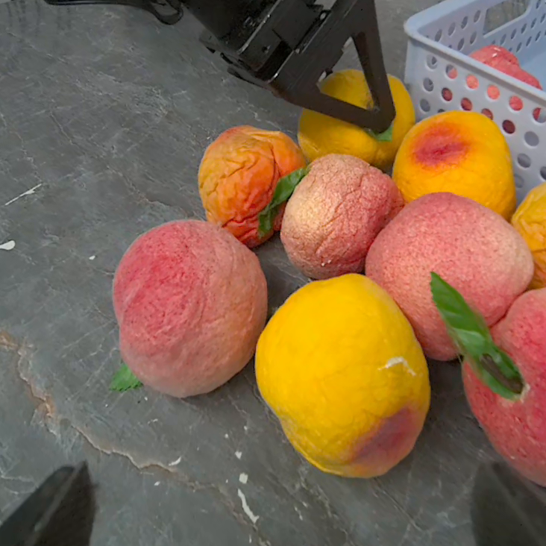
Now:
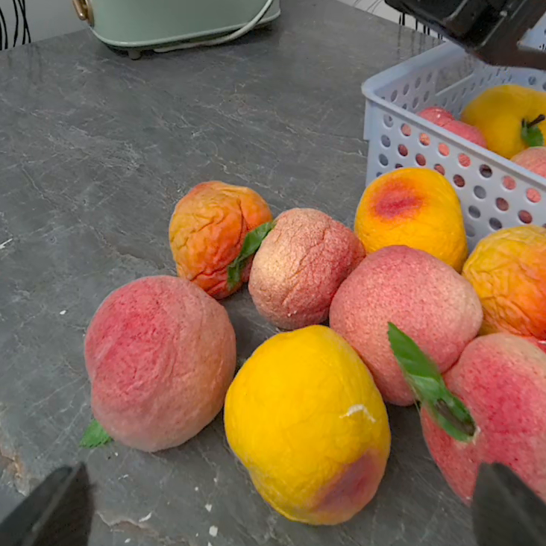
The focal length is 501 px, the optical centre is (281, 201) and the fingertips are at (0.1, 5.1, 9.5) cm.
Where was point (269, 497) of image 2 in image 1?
[301, 448]
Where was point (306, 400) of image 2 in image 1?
[343, 350]
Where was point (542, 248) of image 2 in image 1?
out of view
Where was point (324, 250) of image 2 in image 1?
[361, 197]
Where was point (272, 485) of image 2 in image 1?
[305, 436]
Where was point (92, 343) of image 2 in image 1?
[120, 286]
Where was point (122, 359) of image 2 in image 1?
[150, 302]
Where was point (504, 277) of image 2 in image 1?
out of view
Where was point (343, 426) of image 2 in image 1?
[382, 379]
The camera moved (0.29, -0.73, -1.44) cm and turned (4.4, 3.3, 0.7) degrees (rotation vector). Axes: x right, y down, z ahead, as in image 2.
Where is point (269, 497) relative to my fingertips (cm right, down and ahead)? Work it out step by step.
In image 1: (301, 448)
Lens distortion: small
With the camera's turn undone = (301, 448) rotated by (-4.4, -3.3, -0.7) degrees = (276, 497)
Disparity in x = 276 - 269 = 7 px, too small to triangulate
Depth by eye ≈ 19.6 cm
Right of the camera ≈ -0.5 cm
Down from the camera ≈ 10.8 cm
Offset = (right, down, depth) - fingertips = (-0.5, 10.8, 19.6) - (0.1, 5.1, 9.5) = (-0.6, 5.7, 10.1) cm
If I closed now, would that point be between the fingertips? no
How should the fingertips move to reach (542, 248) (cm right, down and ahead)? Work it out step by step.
In image 1: out of view, so can't triangulate
Depth by eye ≈ 24.9 cm
Right of the camera ≈ 13.0 cm
Down from the camera ≈ 2.1 cm
Offset = (right, down, depth) - fingertips = (13.0, 2.1, 24.9) - (0.1, 5.1, 9.5) = (12.9, -3.0, 15.4) cm
If I closed now, would that point be between the fingertips? no
